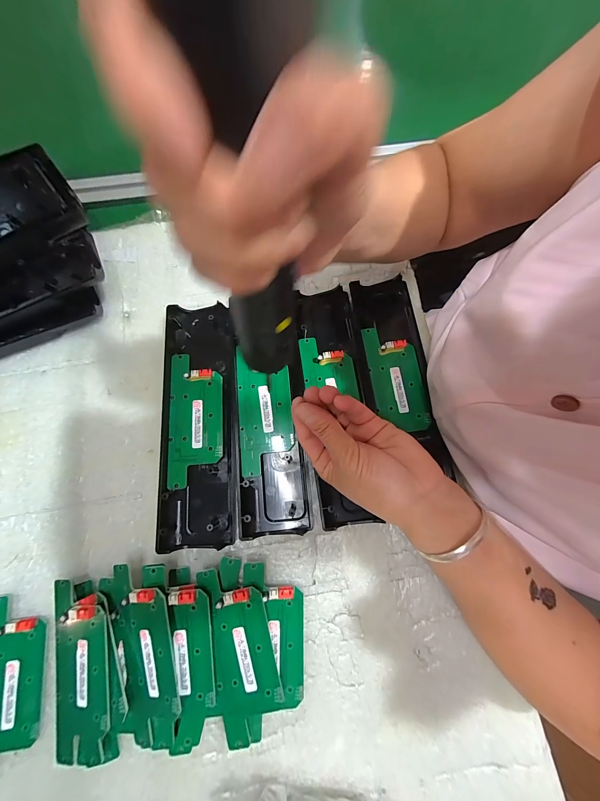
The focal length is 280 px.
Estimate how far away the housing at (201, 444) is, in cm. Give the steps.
Edges: (196, 310), (195, 549)
Real size ~ 24.2 cm
Size in pixels = sqrt((196 - 195)**2 + (549 - 310)**2) = 239 px
Depth = focal length * real size / size in pixels = 280 * 24.2 / 239 = 28.4 cm
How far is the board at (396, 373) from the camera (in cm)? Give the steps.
Edges: (375, 327), (399, 428)
Real size ~ 10.9 cm
Size in pixels = sqrt((399 - 375)**2 + (428 - 327)**2) = 104 px
Depth = focal length * real size / size in pixels = 280 * 10.9 / 104 = 29.3 cm
